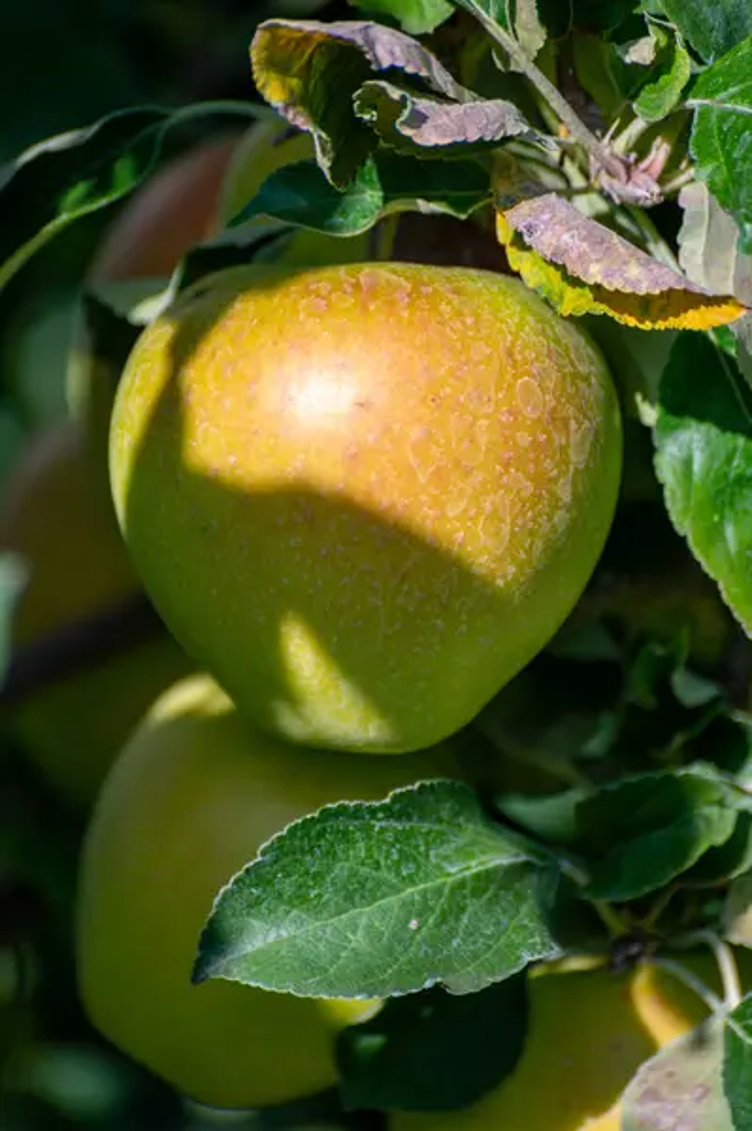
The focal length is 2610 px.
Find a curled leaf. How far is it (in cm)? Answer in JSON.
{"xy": [368, 193], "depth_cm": 39.7}
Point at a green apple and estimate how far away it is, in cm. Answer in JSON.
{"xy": [366, 491], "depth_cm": 38.4}
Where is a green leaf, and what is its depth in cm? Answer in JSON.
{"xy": [383, 900], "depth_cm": 39.5}
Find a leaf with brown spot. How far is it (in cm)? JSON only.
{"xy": [334, 80], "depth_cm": 37.7}
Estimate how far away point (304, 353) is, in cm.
38.8
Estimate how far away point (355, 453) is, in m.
0.38
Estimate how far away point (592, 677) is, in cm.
45.4
